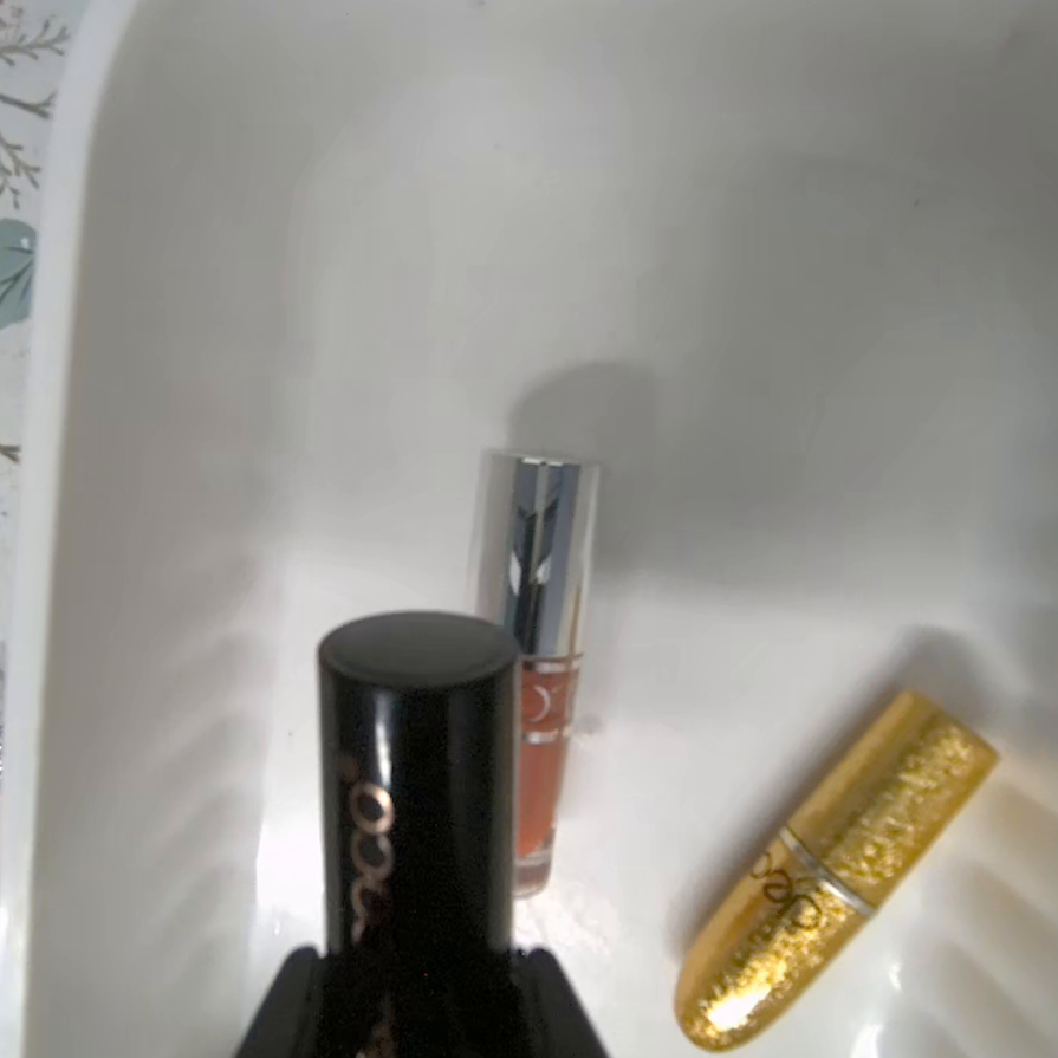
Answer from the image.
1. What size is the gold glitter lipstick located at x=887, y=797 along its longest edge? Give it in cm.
7.3 centimetres
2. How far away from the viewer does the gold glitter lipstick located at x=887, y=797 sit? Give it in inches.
5.5 inches
